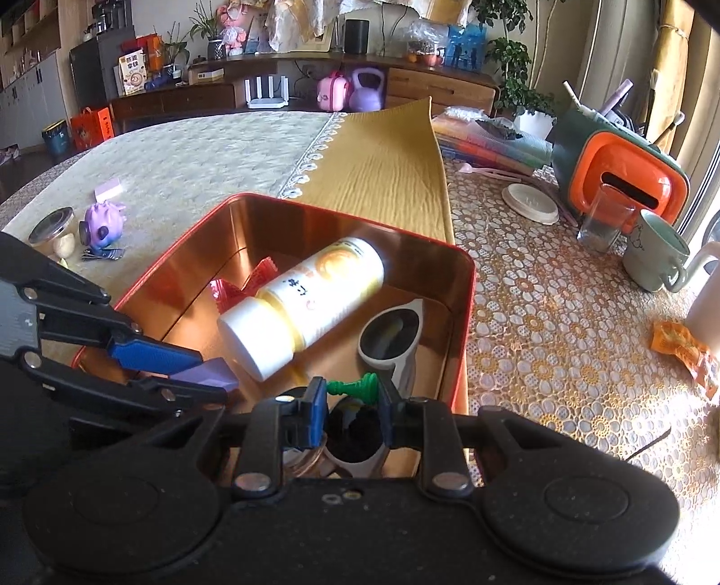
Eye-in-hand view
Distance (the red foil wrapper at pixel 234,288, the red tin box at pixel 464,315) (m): 0.145
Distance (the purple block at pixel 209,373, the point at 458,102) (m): 1.579
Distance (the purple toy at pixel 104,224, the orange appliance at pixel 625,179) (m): 0.594
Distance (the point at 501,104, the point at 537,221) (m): 1.255
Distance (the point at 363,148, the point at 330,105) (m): 1.295
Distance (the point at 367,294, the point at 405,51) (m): 1.847
